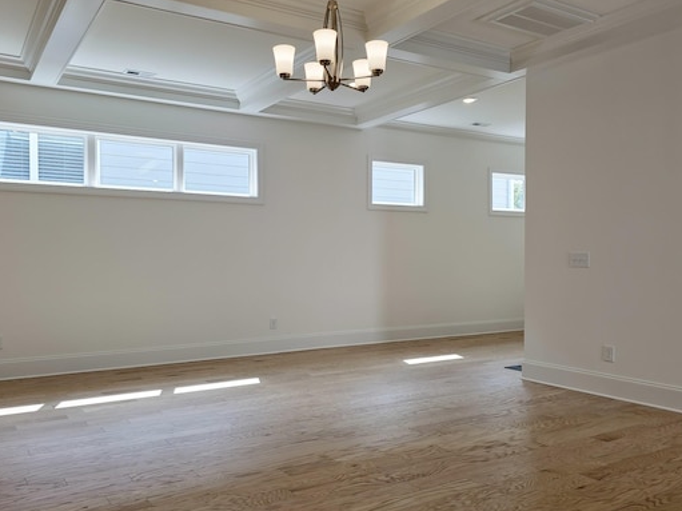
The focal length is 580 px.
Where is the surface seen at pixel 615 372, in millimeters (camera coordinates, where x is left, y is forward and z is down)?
(-2117, 4485, 905)

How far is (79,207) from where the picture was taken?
5.62 meters

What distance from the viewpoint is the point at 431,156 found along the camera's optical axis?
7.90 m

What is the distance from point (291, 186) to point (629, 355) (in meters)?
3.98

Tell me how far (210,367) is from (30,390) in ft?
5.33

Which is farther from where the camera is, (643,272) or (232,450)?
(643,272)

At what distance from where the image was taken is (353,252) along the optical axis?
7250mm

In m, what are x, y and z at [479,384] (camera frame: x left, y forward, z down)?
(-1.20, 5.04, 1.12)

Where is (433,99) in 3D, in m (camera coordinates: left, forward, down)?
(-0.92, 5.88, -1.57)

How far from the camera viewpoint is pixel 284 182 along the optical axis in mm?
6766

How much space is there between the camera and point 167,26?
14.1 feet

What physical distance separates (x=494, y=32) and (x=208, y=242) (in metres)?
3.52

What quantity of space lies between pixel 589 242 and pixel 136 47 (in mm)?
3980

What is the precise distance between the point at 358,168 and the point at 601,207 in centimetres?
335

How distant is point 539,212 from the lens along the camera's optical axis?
5.04 meters

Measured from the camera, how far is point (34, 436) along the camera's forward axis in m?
3.60

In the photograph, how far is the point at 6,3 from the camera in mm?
3931

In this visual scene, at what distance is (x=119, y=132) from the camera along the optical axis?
5.80 m

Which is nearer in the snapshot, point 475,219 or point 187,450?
point 187,450

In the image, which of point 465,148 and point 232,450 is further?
point 465,148

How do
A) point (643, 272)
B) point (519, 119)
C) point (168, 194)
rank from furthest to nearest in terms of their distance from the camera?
point (519, 119) > point (168, 194) > point (643, 272)

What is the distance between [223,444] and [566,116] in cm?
370

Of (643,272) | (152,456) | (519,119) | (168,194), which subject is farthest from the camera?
(519,119)
